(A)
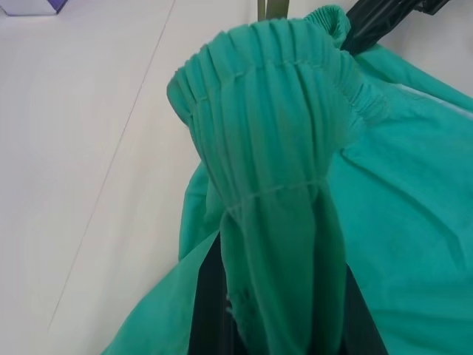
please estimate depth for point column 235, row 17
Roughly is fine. 322 mm
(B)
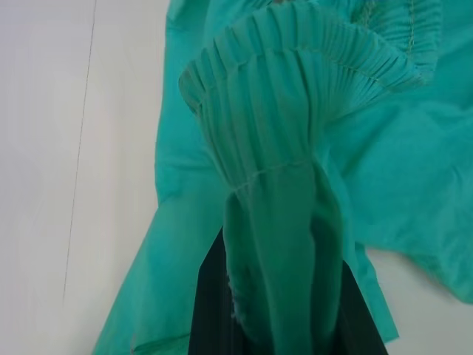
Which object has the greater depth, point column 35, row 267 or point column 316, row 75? point column 35, row 267
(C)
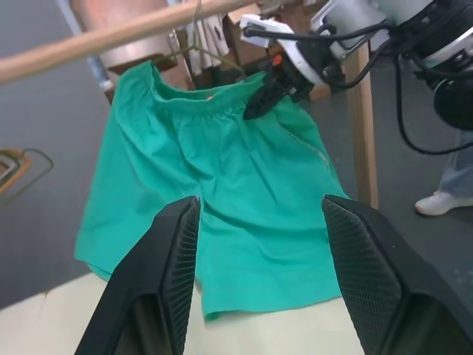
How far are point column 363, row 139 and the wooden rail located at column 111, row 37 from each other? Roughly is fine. 429 mm
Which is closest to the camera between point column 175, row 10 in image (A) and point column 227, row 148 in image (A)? point column 227, row 148 in image (A)
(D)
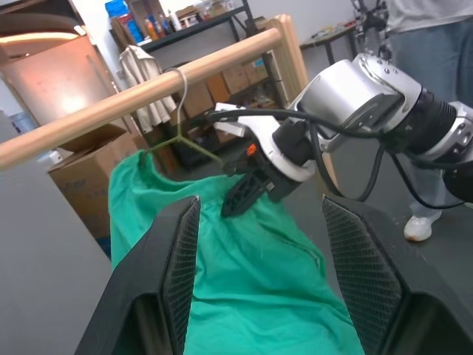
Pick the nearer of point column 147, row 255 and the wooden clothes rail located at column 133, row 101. point column 147, row 255
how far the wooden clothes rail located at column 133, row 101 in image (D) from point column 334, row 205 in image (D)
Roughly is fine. 335 mm
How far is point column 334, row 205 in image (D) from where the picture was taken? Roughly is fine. 98 mm
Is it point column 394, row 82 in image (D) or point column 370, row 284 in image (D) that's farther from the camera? point column 394, row 82 in image (D)
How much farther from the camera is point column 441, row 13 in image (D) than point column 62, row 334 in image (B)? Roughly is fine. 663 mm
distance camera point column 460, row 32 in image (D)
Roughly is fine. 880 mm
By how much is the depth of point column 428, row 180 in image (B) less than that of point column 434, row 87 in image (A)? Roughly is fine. 32 mm
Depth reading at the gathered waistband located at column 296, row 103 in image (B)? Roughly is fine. 65 mm
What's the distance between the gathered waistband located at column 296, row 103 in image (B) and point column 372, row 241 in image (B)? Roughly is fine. 108 mm
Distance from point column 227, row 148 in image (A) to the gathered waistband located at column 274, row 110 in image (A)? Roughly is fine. 13 mm
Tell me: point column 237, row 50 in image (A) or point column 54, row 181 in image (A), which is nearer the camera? point column 237, row 50 in image (A)
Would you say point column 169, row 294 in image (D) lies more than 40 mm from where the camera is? yes
